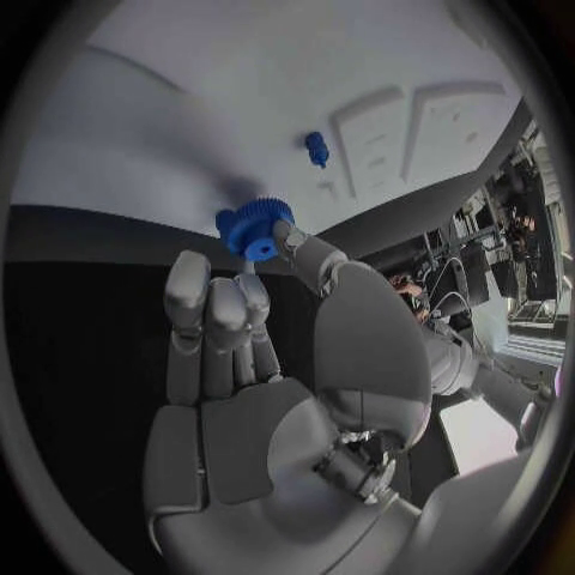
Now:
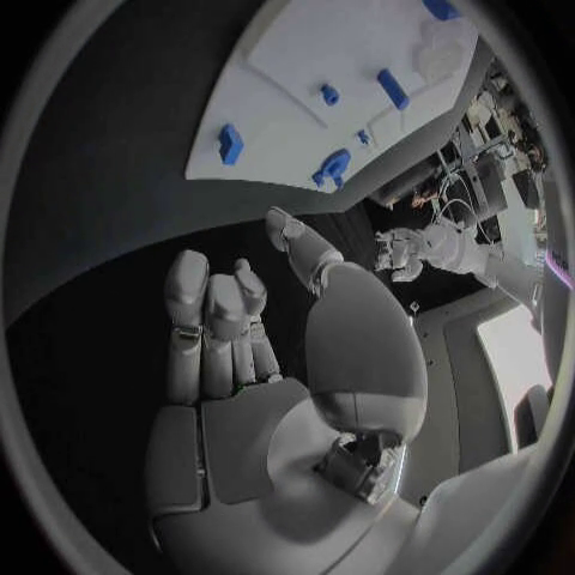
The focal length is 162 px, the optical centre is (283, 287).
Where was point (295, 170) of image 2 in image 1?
[165, 200]
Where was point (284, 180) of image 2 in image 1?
[152, 216]
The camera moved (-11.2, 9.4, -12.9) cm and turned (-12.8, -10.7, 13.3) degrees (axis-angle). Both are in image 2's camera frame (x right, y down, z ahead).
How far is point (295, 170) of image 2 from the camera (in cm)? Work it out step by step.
In image 1: (165, 200)
Lens distortion: too large to triangulate
Depth by eye: about 24.1 cm
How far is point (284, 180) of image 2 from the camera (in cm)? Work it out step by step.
In image 1: (152, 216)
Lens distortion: too large to triangulate
Depth by eye: about 25.3 cm
